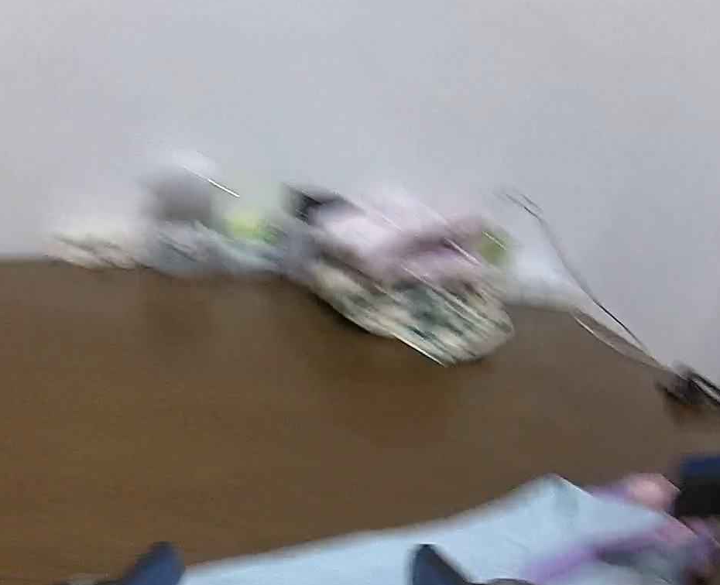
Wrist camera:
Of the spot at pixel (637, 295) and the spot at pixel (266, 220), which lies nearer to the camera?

the spot at pixel (266, 220)

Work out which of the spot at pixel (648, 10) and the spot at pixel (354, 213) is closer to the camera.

the spot at pixel (354, 213)

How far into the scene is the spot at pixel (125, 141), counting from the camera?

roughly 0.62m

